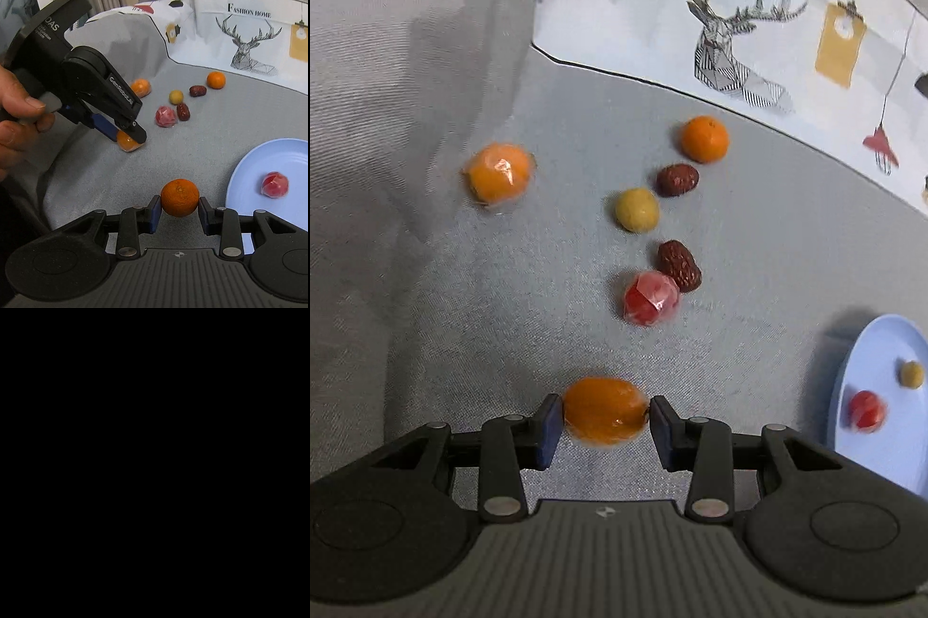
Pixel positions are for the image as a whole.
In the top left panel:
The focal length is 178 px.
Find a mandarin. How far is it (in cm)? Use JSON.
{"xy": [180, 198], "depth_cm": 13.1}
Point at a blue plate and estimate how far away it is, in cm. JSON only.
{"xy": [300, 213], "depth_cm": 16.7}
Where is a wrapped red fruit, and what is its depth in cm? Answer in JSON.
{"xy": [275, 184], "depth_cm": 17.3}
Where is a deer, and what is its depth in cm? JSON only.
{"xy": [253, 42], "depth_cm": 37.8}
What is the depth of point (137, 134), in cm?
20.7
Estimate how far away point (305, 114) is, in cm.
27.0
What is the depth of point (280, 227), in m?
0.073
